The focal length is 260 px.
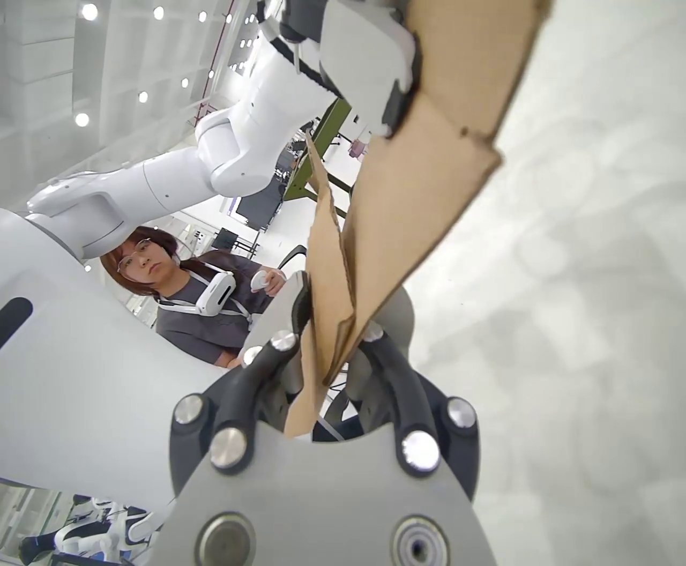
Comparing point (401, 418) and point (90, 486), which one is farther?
point (90, 486)

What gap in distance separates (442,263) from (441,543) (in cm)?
36.3

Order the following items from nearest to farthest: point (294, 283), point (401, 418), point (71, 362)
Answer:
point (401, 418)
point (294, 283)
point (71, 362)

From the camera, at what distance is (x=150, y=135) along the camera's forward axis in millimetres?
5183

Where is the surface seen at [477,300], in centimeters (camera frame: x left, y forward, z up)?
(-17.3, 29.7, -3.4)

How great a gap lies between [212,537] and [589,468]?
0.248m

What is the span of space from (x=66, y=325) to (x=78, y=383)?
0.066 meters

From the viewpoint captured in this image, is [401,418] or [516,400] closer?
[401,418]

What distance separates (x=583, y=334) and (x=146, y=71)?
261.93 inches

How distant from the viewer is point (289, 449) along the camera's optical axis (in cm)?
5.8

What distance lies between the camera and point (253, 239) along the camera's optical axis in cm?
561.5

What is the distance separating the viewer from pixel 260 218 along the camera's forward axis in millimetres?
5343

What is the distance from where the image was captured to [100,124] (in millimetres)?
4089

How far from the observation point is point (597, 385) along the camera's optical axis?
17.1cm

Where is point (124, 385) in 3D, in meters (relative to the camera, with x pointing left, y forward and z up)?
(0.251, 0.299, -0.138)

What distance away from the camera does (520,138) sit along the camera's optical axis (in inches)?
12.69

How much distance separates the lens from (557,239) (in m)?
0.239

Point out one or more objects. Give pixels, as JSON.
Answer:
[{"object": "cardboard", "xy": [344, 300]}]
